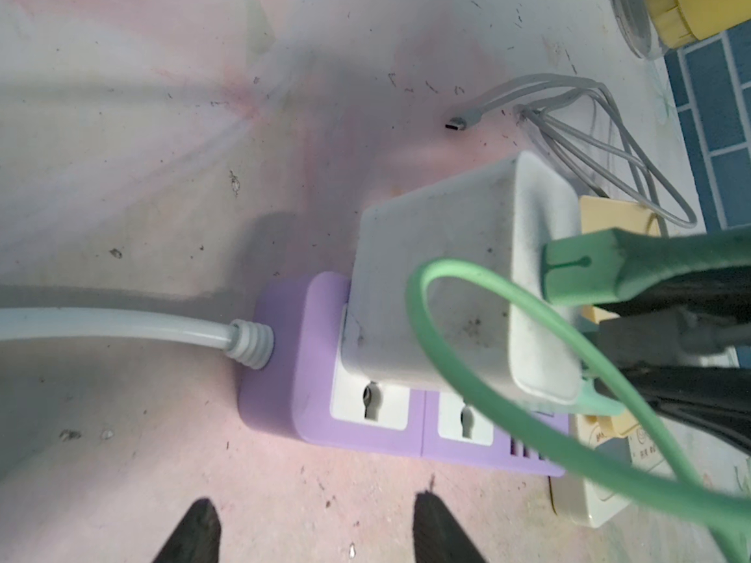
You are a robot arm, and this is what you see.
[request] lateral offset of the purple power strip from the gripper fingers? Roughly is fine. Reply in plain English.
[reply] Looks like 1 centimetre left.
[request] The purple power strip: how far in front of the fingers, along the direction the hand points? Roughly is fine. Reply in plain English.
[reply] 3 centimetres more.
